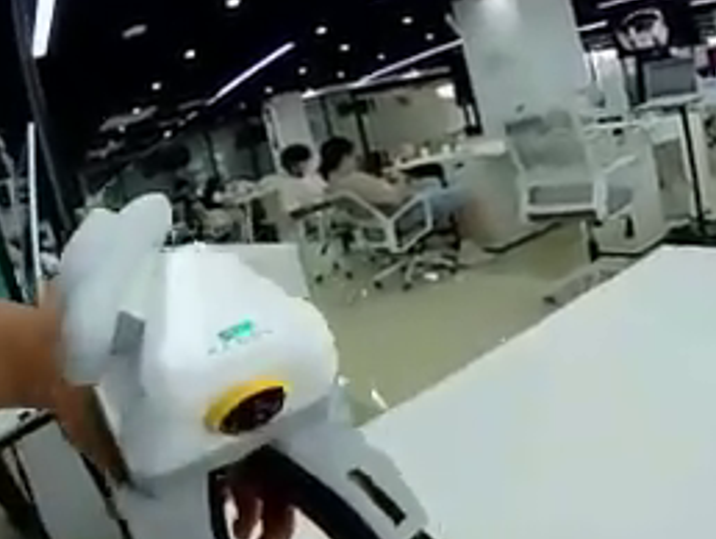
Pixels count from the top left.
- Figure out whether the spot at 561,137 or the spot at 684,473 is nearer the camera.
- The spot at 684,473
- Where along the depth axis is the spot at 623,195, counting from the camera?
- Approximately 9.2 feet
- Next, the distance between the spot at 684,473 and the spot at 561,137.
- Approximately 8.6 feet
